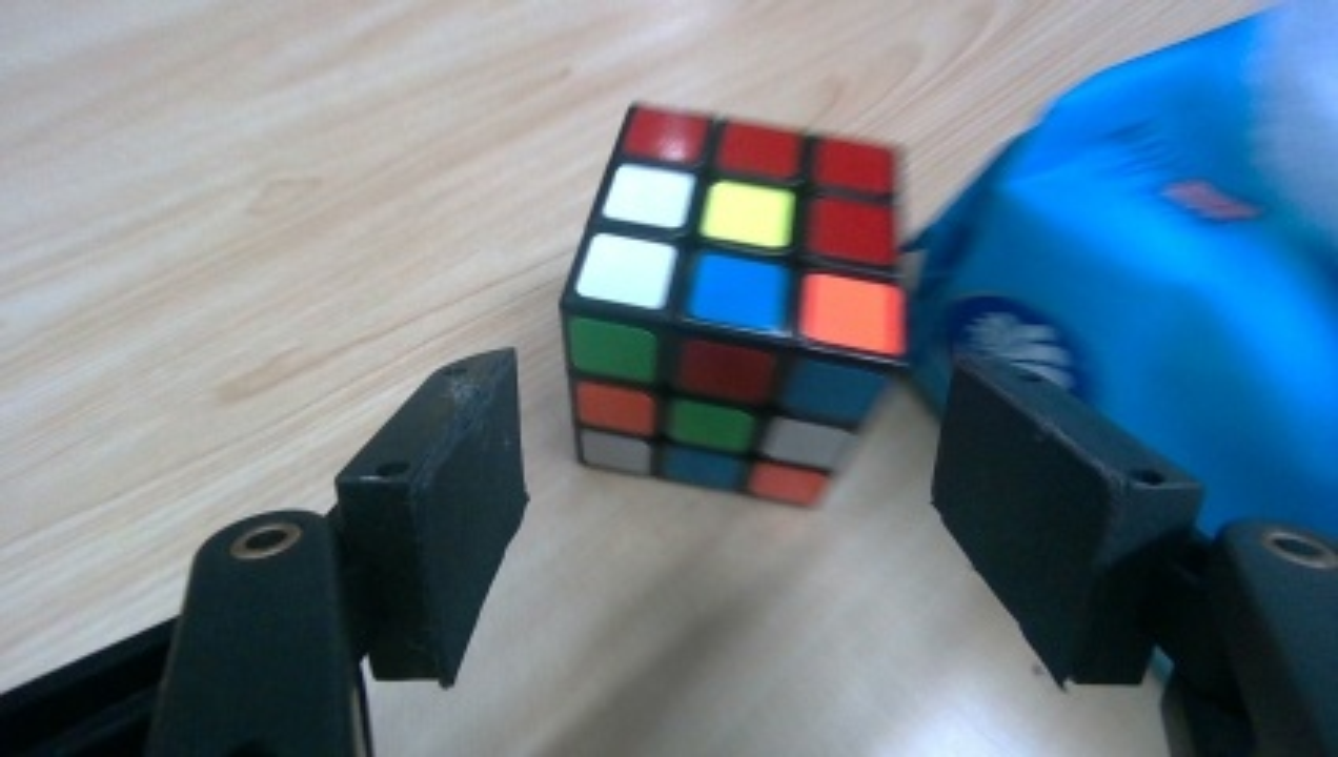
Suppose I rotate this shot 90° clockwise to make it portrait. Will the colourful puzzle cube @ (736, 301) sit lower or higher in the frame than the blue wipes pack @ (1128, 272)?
Higher

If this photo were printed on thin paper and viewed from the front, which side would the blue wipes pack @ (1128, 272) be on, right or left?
Right

